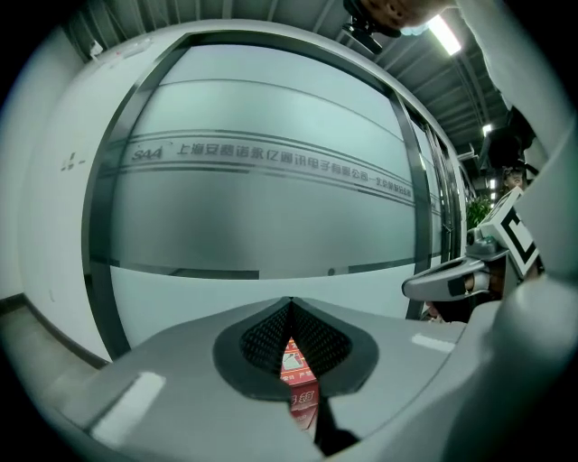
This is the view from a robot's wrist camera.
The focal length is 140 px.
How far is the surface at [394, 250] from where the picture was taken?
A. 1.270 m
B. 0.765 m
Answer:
B
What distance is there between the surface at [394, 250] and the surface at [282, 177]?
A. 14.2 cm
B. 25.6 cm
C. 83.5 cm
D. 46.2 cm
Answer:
C
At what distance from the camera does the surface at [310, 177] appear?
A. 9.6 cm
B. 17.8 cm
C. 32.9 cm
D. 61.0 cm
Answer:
D
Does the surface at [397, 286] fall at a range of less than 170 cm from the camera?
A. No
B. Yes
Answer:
B
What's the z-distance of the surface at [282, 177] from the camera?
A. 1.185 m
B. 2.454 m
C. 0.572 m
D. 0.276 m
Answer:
C
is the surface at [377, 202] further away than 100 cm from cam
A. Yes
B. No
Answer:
B
